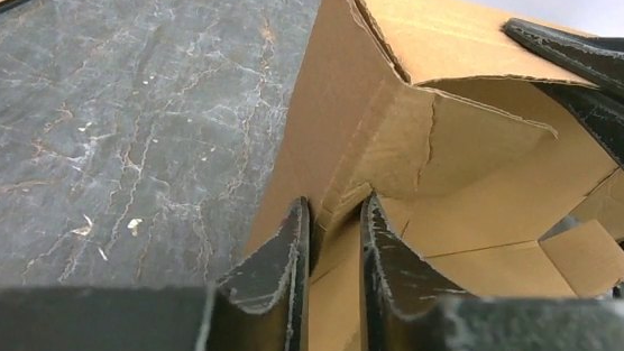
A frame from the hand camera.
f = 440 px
| required lateral move for the paper box at [415, 107] | Right. |
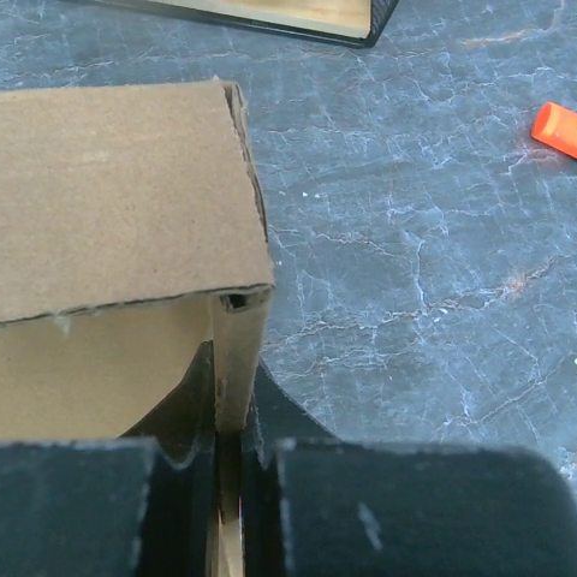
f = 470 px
| required lateral move for the marker | Right. |
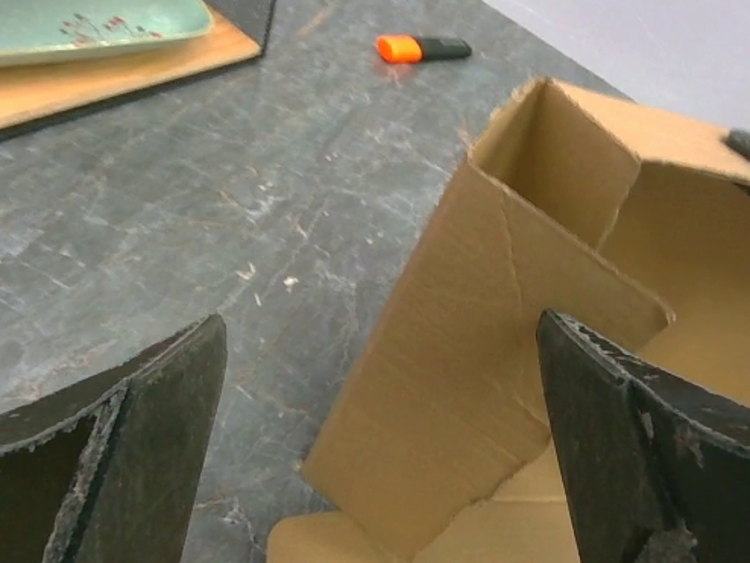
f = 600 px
| required lateral move for the paper box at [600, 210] | Right. |
